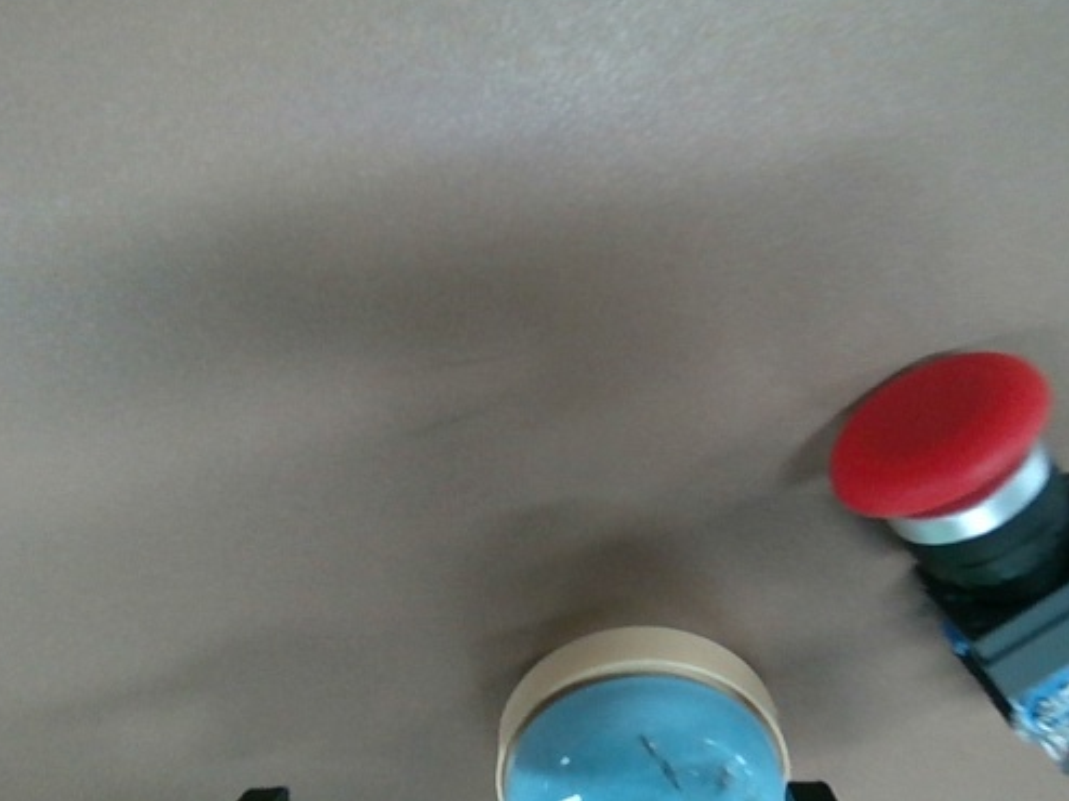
object width the red pushbutton	1.5 inches.
